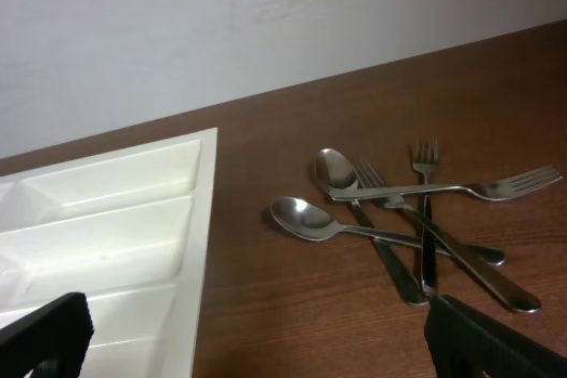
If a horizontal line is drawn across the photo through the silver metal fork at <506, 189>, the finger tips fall below it.
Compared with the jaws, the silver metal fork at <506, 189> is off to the right.
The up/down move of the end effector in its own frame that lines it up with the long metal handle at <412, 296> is 11.1 centimeters down.
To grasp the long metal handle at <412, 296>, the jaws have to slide right.
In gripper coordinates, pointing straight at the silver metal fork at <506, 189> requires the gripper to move down.
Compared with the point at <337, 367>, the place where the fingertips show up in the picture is higher.
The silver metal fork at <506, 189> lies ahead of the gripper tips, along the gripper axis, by 21.5 centimeters.
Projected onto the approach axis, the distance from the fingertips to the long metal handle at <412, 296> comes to 12.7 centimeters.
